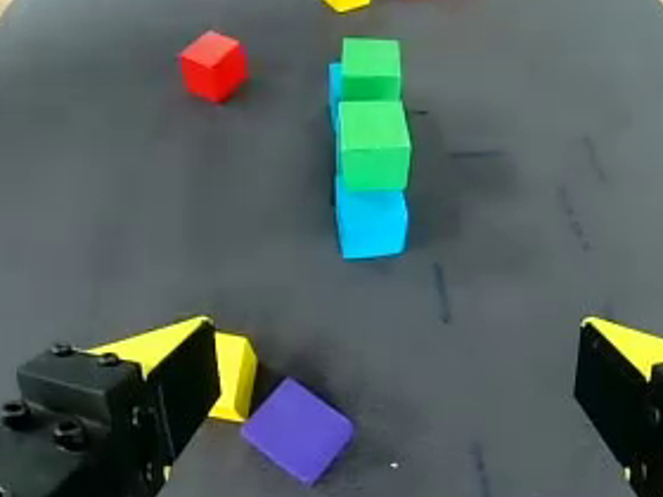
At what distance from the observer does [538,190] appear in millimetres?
266

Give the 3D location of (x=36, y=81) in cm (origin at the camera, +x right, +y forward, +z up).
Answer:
(-23.5, 32.6, 11.4)

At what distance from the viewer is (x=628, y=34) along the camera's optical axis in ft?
1.158

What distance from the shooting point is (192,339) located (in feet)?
0.336

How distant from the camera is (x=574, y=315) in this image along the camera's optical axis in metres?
0.225

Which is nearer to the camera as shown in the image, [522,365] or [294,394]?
[294,394]

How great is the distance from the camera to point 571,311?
226mm

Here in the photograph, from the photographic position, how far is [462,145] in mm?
285

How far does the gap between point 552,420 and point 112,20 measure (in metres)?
0.422

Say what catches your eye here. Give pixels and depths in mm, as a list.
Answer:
- purple cube (299, 429): 175 mm

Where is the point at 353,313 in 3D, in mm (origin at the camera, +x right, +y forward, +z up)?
(10, 232, -30)

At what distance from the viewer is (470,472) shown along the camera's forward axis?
0.191 m

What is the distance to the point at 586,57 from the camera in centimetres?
33.3

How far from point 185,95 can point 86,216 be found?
106 millimetres

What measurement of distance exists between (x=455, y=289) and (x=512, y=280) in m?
0.030

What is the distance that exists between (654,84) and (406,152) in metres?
0.258

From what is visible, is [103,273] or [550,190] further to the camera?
[550,190]

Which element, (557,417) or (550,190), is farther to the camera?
(550,190)
